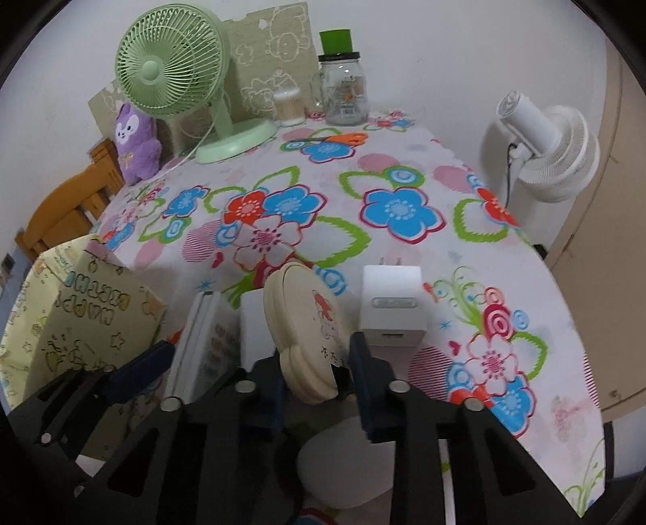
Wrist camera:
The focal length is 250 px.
<question>closer to camera: the cream round case @ 307,335 or the white plug charger @ 391,311?
(1) the cream round case
(2) the white plug charger</question>
<answer>1</answer>
<question>What depth would a depth sensor at the camera report for point 340,351?
(1) 8 inches
(2) 5 inches</question>
<answer>2</answer>
<question>Estimate the distance between the camera and point 320,304.
(1) 8 inches
(2) 5 inches
(3) 3 inches</question>
<answer>2</answer>
<question>Based on this photo, what's the distance between the cream round case @ 307,335 and the white plug charger @ 391,311?
(1) 1 inch
(2) 2 inches</question>
<answer>2</answer>
<question>Nearer to camera: point 293,357, or point 217,374?
(1) point 293,357
(2) point 217,374</question>
<answer>1</answer>
<question>In this picture, how far from the camera is point 121,160?
(1) 4 inches
(2) 15 inches
(3) 31 inches
(4) 7 inches</question>
<answer>2</answer>
<question>Which is closer to where the photo was taken from, point 189,362 or point 444,341?
(1) point 444,341
(2) point 189,362</question>
<answer>2</answer>
